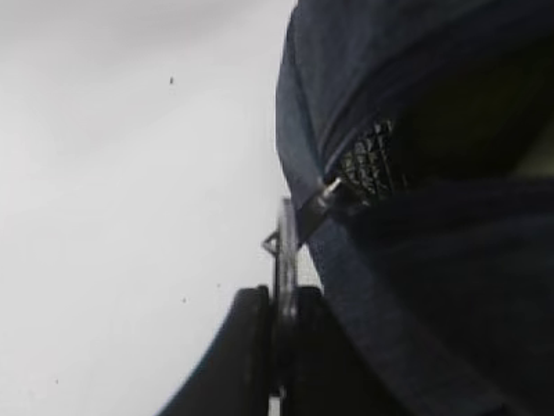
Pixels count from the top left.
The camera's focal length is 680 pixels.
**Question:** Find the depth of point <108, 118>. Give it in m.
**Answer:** 0.258 m.

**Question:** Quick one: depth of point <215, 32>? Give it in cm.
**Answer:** 27.4 cm.

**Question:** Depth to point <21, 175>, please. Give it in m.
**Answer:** 0.249 m.

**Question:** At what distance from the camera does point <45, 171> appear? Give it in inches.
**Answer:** 9.8 in.

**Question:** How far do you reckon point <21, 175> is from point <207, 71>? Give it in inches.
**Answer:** 3.1 in.

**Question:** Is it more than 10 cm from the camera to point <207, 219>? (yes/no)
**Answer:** Yes.

